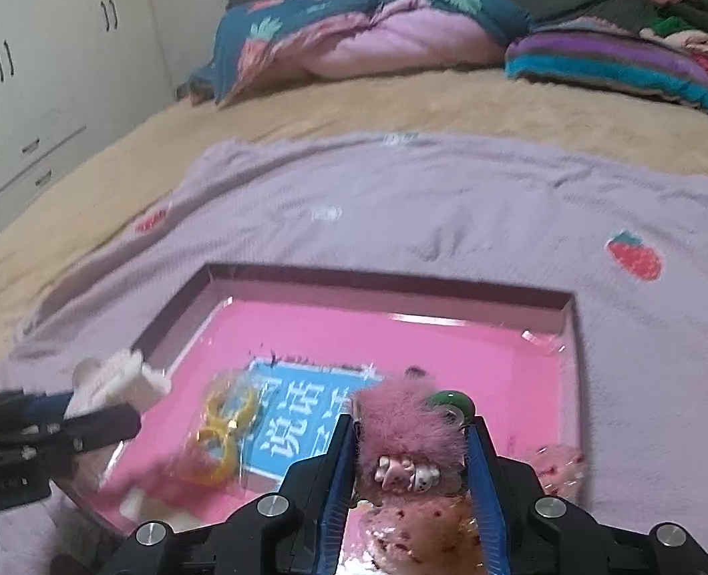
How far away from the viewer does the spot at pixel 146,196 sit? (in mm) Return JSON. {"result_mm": 677}
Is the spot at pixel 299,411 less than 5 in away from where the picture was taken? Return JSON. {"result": false}
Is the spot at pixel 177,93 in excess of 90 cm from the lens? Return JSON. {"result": true}
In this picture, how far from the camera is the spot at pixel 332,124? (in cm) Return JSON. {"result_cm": 76}
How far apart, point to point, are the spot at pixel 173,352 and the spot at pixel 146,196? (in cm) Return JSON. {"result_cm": 48}
